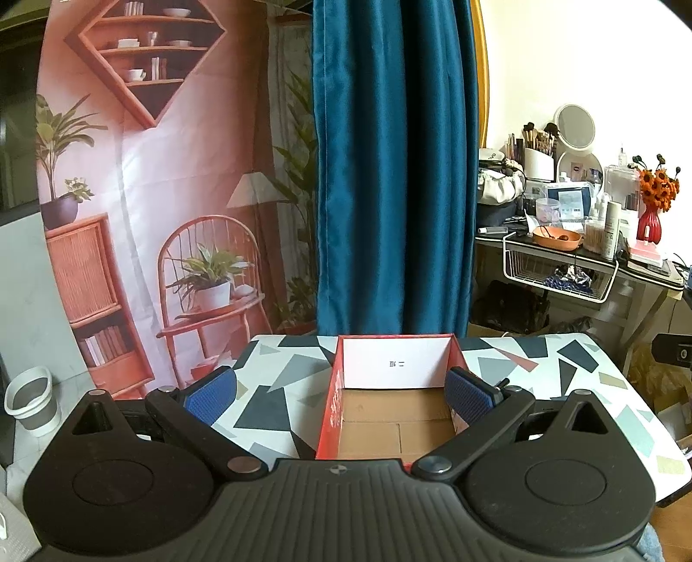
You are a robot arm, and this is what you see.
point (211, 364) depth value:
110.0 cm
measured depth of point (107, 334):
83.0 cm
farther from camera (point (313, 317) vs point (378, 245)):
point (313, 317)
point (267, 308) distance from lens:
122.6 cm
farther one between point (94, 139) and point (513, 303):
point (513, 303)
